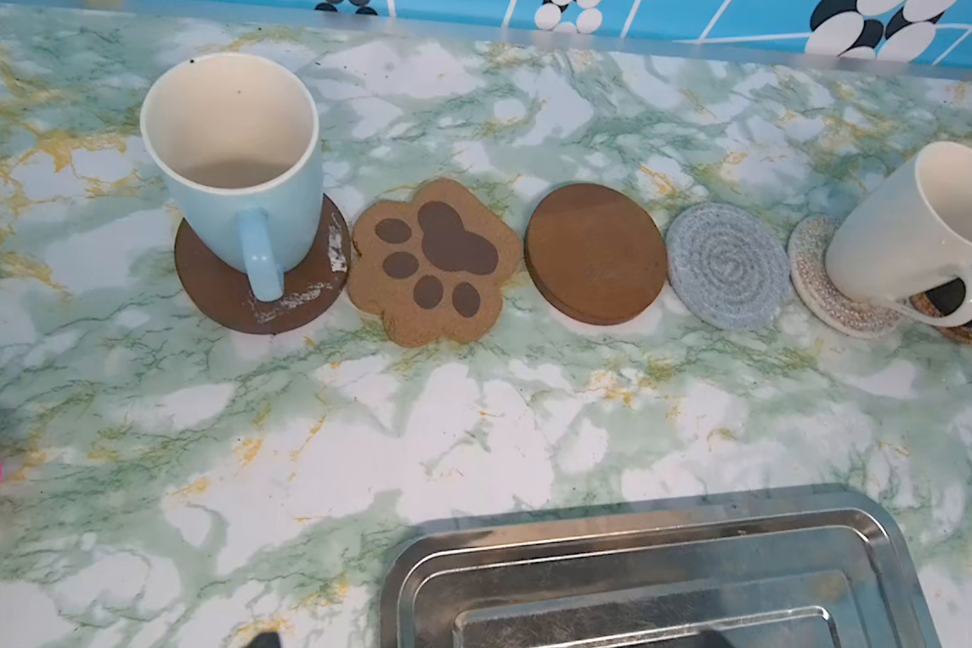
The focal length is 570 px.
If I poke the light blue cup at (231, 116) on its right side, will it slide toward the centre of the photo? no
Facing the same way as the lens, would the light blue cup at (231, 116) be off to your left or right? left
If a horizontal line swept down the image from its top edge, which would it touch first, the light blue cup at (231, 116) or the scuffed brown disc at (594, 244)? the light blue cup
